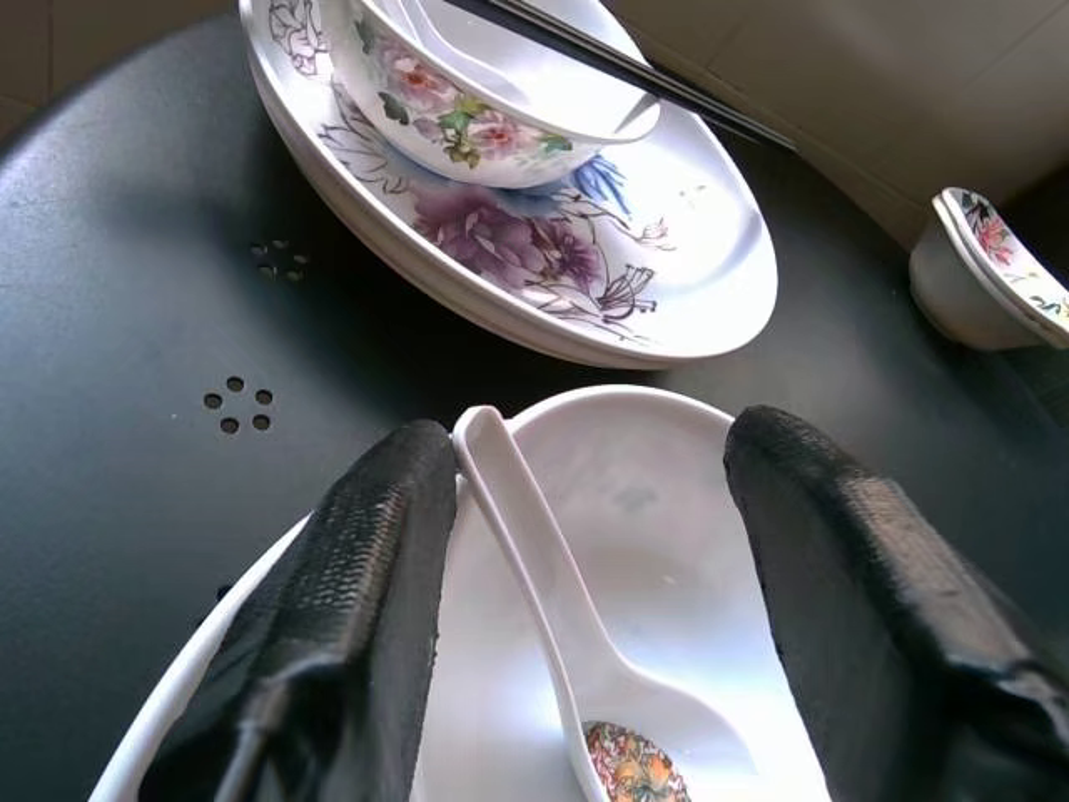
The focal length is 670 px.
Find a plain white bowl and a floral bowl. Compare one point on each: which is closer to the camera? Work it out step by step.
Plain white bowl: at (977, 283), depth ≈ 41.6 cm
Floral bowl: at (436, 116), depth ≈ 19.4 cm
Compare the depths: 19.4 < 41.6
Answer: floral bowl
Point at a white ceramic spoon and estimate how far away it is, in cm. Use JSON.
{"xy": [598, 685], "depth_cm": 15.5}
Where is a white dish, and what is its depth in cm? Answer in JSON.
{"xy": [643, 268], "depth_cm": 27.4}
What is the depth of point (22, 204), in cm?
16.1
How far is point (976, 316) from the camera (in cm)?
43.1
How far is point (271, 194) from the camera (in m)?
0.20
